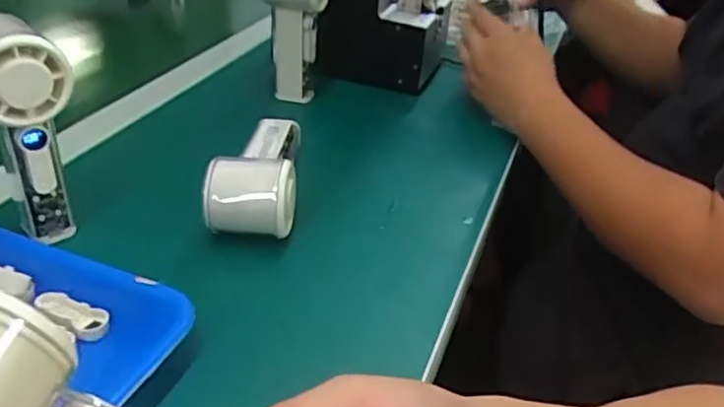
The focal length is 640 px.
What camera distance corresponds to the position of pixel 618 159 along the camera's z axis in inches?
20.15

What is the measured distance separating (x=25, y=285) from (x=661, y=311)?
0.54 m

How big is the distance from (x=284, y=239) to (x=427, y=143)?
0.20 meters

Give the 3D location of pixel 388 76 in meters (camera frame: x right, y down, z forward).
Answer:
(0.030, -0.141, 0.702)

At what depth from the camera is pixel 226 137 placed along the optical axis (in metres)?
0.55

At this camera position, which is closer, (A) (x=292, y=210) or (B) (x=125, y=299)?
(B) (x=125, y=299)

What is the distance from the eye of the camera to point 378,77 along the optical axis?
0.70 m

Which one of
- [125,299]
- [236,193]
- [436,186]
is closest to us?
[125,299]

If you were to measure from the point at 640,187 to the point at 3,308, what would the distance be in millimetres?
461

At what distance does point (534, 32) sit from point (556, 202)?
0.19 metres

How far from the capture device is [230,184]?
0.45 metres

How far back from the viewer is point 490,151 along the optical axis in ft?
2.01

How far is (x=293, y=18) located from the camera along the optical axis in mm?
632

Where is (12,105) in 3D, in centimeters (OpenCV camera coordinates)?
(-21.0, -5.9, 39.2)

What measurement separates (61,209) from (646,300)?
52.2cm

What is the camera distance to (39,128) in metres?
0.42

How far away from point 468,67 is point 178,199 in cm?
31.8

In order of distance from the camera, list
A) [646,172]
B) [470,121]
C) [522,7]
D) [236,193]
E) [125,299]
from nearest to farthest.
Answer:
[125,299] < [236,193] < [646,172] < [470,121] < [522,7]

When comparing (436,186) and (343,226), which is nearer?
(343,226)

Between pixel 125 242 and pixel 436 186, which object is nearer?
pixel 125 242

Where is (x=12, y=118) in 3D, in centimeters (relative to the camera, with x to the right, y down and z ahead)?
(-21.3, -5.2, 39.8)

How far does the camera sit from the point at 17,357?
168 millimetres

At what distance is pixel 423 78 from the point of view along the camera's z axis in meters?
0.70
